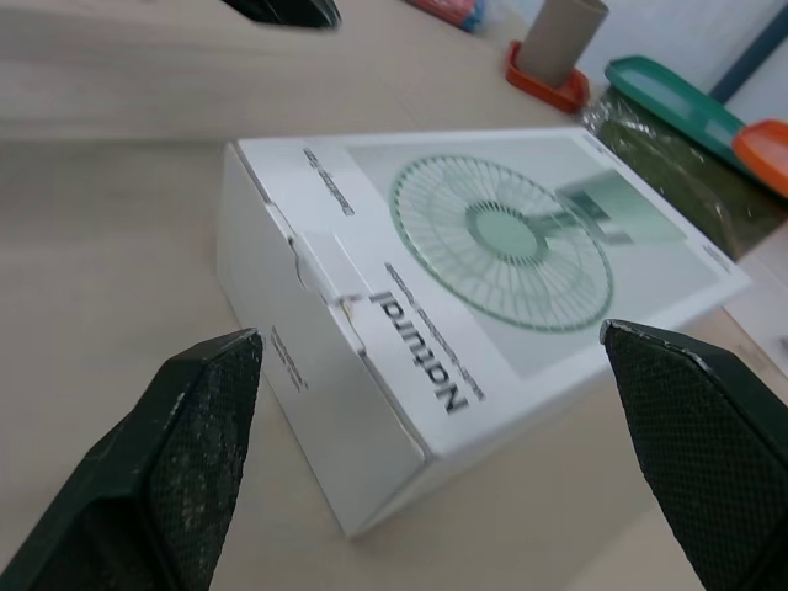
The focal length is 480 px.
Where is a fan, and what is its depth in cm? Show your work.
Pixel: (507, 246)
Edge pixels: (395, 178), (608, 308)
Size in the image = sqrt((608 - 395)^2 + (308 - 178)^2) = 250 px
Actual size ≈ 10.8 cm
Distance from the camera = focal length * actual size / size in the image = 480 * 10.8 / 250 = 20.7 cm
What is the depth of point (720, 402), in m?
0.066
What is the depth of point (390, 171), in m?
0.218
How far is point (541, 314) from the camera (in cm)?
18.7
